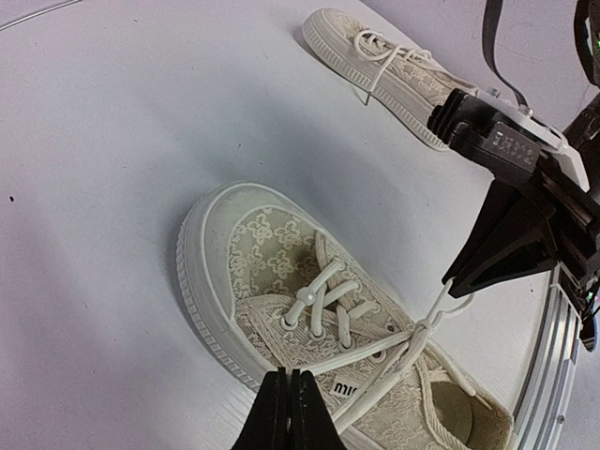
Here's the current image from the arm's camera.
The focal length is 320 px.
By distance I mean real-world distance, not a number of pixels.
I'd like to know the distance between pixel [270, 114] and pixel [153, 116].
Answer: About 4 inches apart.
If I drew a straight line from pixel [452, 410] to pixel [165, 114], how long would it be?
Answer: Roughly 12 inches in a straight line.
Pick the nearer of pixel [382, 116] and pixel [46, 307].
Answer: Should be pixel [46, 307].
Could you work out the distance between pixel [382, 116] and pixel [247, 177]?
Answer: My estimate is 8 inches.
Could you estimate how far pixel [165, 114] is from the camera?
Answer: Somewhere near 10 inches.
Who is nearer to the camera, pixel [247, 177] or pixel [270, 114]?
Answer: It looks like pixel [247, 177] is nearer.
